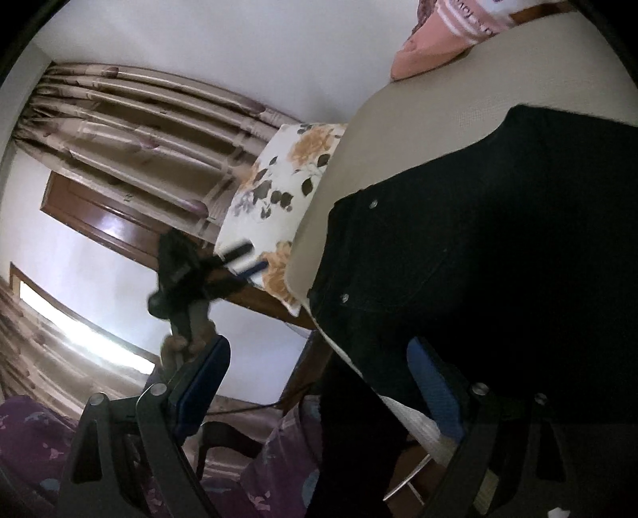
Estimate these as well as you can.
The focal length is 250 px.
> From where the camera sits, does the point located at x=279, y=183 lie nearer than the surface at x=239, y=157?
Yes.
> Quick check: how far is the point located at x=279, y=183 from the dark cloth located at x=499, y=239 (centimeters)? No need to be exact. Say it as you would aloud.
Seventy-one centimetres.
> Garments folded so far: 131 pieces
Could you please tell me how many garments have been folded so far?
131 pieces
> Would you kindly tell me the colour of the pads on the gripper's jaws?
Blue
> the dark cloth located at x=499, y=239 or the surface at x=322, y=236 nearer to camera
The dark cloth located at x=499, y=239.
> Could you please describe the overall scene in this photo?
The view is tilted on its side and shows a room with pale walls, striped curtains and a beige surface with a black piece of fabric spread on it. A floral-patterned fabric item and some pink fabric are also near the beige surface. Dark gripper parts with blue pads appear along the lower part of the view, and someone in purple patterned clothing is at the lower left.
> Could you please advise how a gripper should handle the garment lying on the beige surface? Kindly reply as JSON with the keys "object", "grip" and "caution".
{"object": "black garment", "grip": "pinch a fold of the fabric near an edge and lift slowly", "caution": "avoid clamping on the metal fasteners or catching the surface underneath"}
